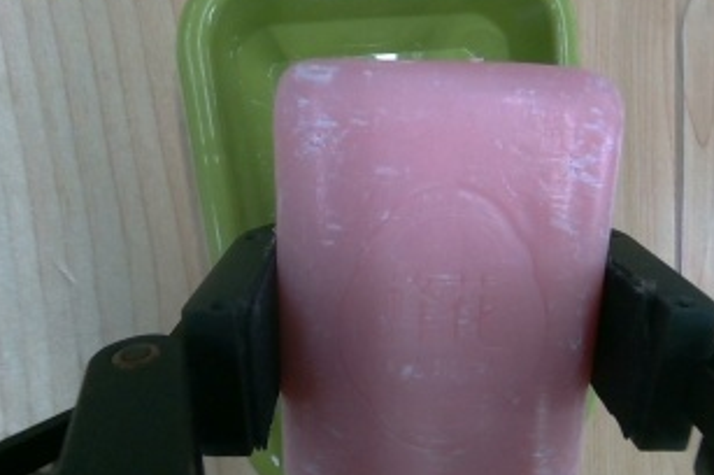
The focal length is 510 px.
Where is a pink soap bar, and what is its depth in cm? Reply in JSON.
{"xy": [445, 157], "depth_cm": 6.7}
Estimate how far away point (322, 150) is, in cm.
6.8
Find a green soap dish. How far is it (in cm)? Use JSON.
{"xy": [270, 17], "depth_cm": 11.9}
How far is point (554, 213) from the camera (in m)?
0.069
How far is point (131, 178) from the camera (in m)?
0.140
